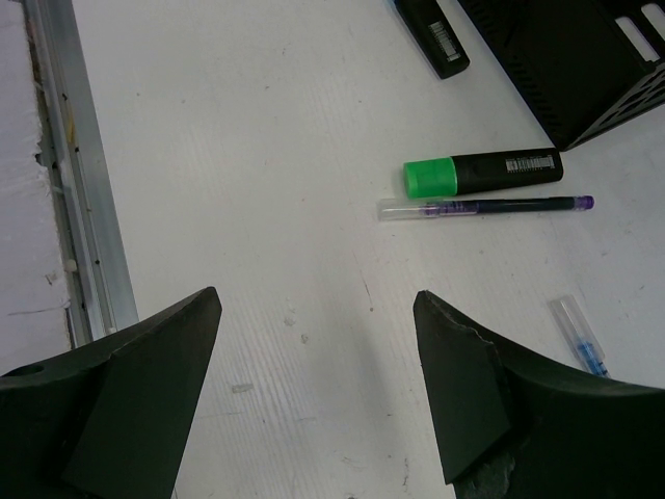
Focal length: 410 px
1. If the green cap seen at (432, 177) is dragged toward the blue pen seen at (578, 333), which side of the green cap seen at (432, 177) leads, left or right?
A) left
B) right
B) right
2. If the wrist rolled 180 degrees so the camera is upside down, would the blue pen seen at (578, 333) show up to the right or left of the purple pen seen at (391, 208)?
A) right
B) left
B) left
